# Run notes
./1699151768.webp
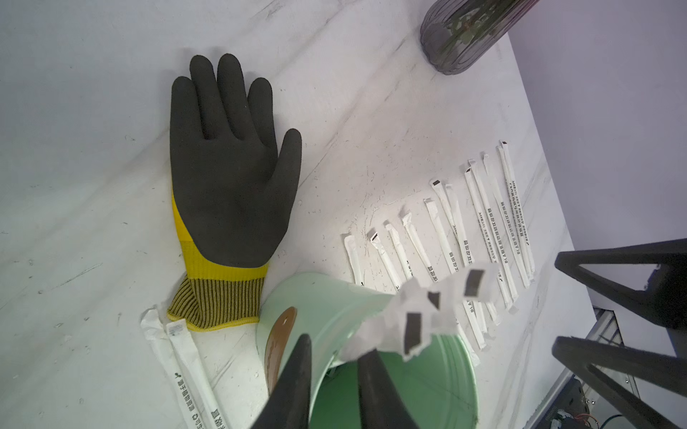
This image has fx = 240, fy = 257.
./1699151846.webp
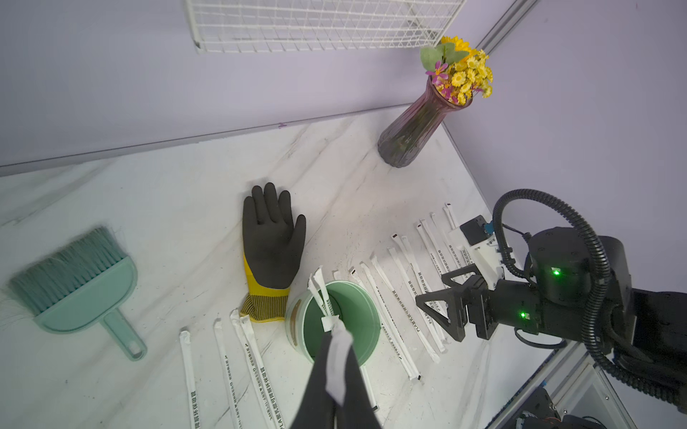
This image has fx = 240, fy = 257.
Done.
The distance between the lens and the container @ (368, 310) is 344 mm.
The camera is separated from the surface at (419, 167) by 654 mm.
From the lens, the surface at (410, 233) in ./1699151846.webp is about 574 mm away.
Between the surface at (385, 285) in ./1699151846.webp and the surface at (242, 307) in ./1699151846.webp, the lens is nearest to the surface at (242, 307) in ./1699151846.webp.
